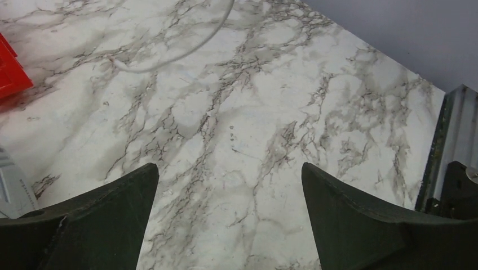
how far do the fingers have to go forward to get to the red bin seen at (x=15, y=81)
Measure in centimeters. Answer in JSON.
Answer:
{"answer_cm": 14.0}
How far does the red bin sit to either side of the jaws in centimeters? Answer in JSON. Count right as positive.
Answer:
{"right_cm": -24.1}
